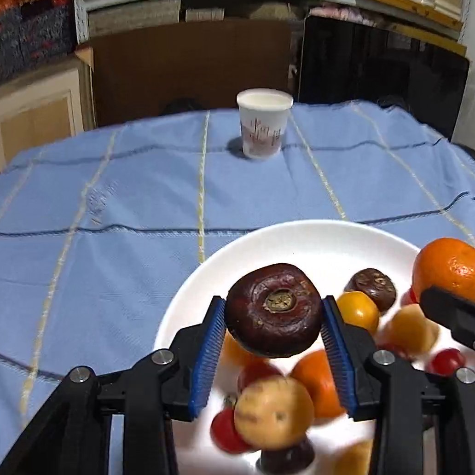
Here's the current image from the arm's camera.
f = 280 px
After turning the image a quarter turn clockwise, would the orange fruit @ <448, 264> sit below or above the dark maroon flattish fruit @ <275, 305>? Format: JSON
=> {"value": "below"}
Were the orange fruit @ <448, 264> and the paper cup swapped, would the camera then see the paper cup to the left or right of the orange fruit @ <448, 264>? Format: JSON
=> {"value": "right"}
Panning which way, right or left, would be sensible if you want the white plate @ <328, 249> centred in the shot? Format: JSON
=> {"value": "right"}
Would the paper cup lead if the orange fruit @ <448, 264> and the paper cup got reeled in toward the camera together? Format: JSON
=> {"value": "no"}
